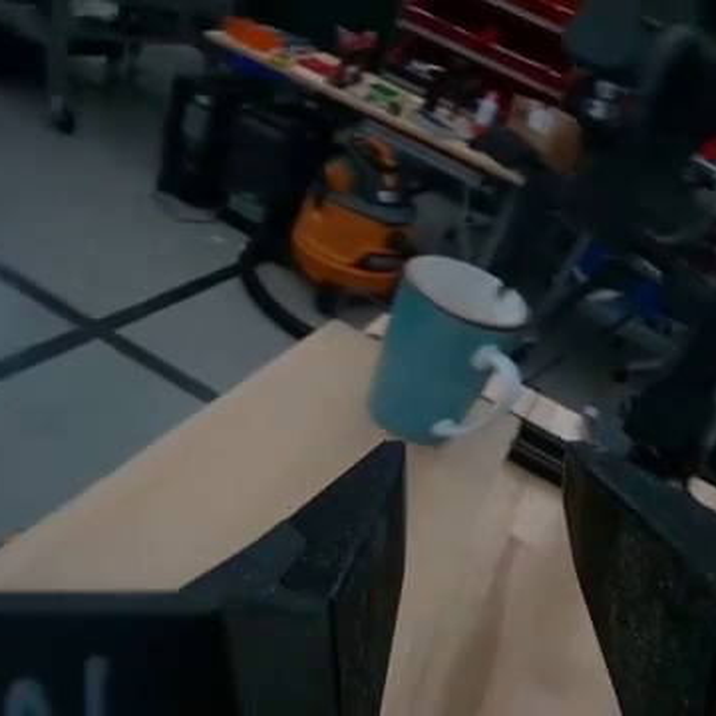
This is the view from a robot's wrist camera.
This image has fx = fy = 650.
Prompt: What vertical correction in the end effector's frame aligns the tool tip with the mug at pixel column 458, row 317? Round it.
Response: 6 centimeters down.

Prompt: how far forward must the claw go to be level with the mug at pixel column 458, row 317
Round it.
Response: Roughly 32 centimeters.

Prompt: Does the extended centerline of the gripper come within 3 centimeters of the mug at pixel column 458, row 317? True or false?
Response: false

